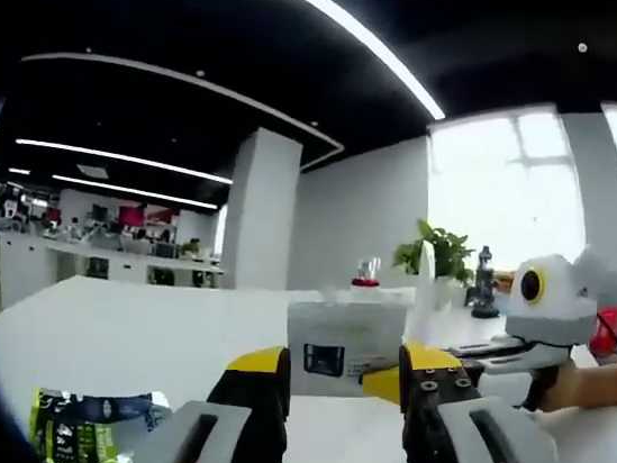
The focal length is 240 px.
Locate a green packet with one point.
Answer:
(74,433)

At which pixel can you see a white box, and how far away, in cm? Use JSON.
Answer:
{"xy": [345, 344], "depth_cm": 12.0}

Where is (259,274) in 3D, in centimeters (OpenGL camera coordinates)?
(-59.4, -50.7, -276.4)

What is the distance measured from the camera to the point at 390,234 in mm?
2627

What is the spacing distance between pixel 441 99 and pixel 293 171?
2077mm

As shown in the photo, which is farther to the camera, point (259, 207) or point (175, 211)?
point (175, 211)

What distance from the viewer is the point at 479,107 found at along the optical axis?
1956 millimetres

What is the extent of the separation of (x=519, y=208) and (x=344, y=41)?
2236 mm

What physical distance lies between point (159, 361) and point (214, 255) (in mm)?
4773

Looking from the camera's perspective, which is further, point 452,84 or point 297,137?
point 297,137

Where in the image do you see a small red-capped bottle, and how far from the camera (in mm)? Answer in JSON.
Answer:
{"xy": [366, 274], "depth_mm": 358}

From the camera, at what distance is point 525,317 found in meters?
0.114

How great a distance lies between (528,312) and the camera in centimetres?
11.1

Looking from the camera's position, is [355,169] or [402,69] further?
[355,169]

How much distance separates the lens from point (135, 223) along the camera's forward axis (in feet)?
12.023

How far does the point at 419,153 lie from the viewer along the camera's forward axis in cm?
247.1

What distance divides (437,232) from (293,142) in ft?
8.604

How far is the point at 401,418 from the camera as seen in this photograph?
0.165 metres

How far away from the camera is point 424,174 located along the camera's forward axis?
2394 millimetres

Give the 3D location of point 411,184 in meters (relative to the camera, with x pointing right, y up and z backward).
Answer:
(1.166, 0.543, -2.501)

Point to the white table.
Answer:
(114, 327)
